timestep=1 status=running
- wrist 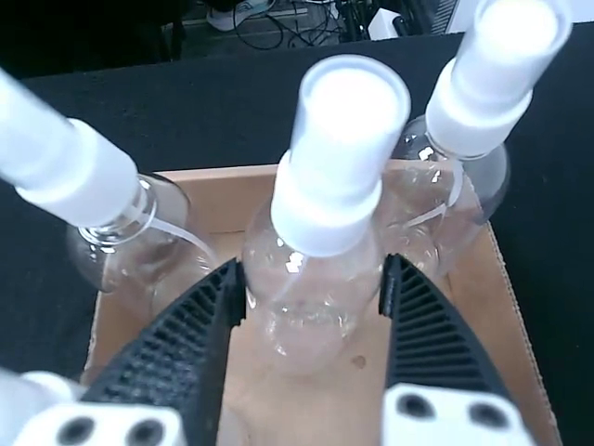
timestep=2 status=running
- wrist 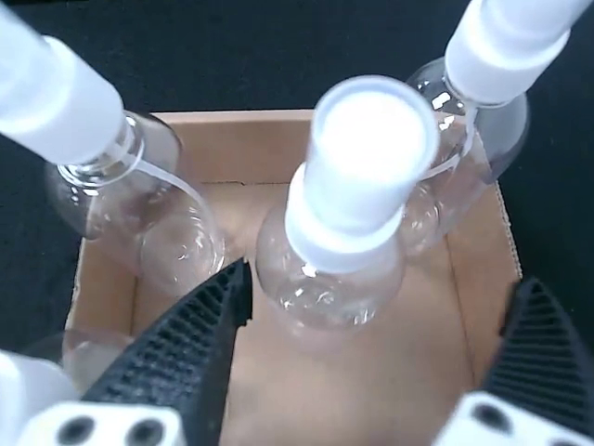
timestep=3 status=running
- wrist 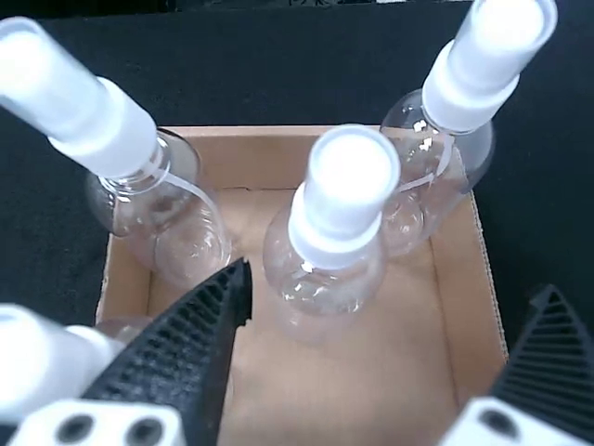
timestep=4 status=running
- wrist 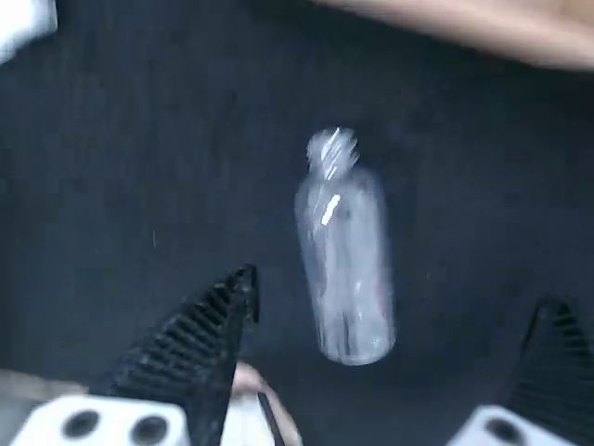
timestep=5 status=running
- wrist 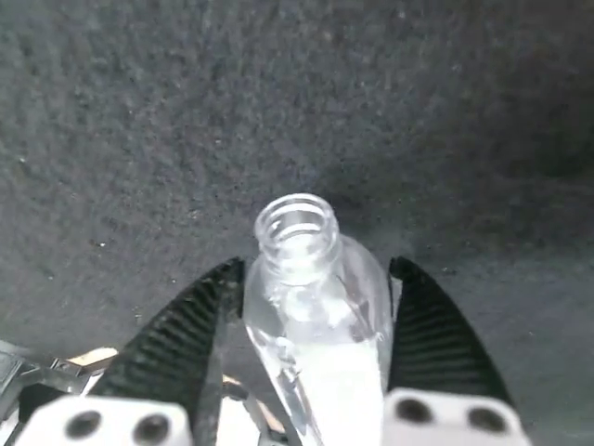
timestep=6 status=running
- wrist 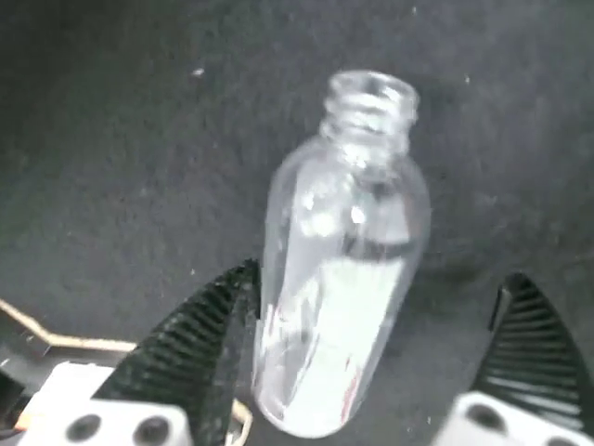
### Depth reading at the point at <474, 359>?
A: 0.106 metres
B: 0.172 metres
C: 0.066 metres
B: 0.172 metres

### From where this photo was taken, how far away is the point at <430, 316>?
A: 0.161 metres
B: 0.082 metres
A: 0.161 metres

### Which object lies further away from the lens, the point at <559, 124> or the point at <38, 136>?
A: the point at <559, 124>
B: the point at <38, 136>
B: the point at <38, 136>

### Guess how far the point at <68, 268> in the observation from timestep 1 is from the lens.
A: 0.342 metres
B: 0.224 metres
B: 0.224 metres

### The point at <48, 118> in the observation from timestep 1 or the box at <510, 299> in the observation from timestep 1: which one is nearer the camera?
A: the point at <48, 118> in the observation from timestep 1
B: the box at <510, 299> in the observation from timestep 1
A: the point at <48, 118> in the observation from timestep 1

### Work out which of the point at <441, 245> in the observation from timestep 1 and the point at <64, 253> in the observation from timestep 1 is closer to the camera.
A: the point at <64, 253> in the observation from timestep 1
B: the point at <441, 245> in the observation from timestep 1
B: the point at <441, 245> in the observation from timestep 1

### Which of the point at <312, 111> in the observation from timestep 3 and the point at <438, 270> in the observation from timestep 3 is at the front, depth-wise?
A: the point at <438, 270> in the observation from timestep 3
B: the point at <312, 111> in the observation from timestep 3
A: the point at <438, 270> in the observation from timestep 3

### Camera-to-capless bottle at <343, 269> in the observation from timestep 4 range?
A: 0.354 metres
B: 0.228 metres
B: 0.228 metres

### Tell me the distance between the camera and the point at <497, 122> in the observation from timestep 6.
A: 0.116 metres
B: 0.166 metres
A: 0.116 metres

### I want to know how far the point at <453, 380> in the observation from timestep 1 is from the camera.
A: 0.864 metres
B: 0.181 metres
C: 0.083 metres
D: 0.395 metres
C: 0.083 metres

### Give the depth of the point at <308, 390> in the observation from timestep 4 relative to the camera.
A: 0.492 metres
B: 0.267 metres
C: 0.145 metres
B: 0.267 metres

